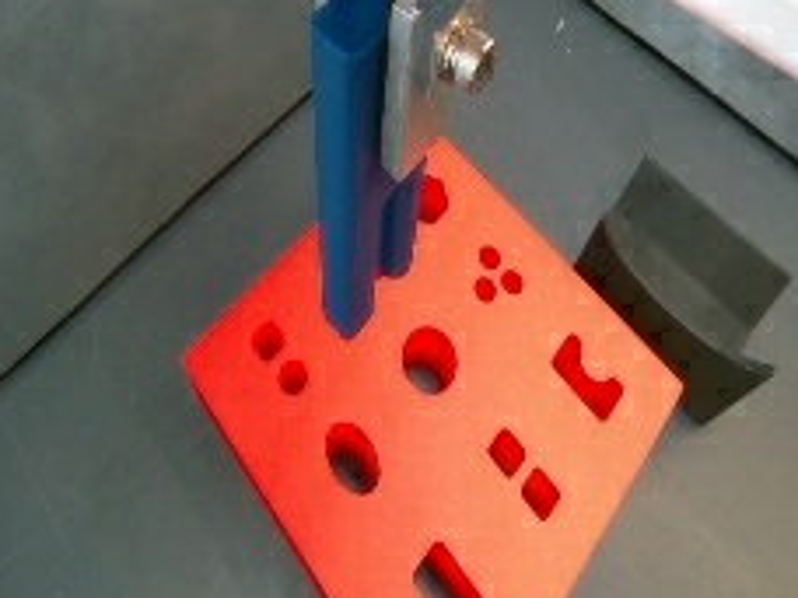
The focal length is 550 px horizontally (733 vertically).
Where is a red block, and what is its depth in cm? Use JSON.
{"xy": [446, 473], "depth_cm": 32.4}
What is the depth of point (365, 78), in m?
0.127
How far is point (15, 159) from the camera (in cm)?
38.1
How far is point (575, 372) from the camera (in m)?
0.361
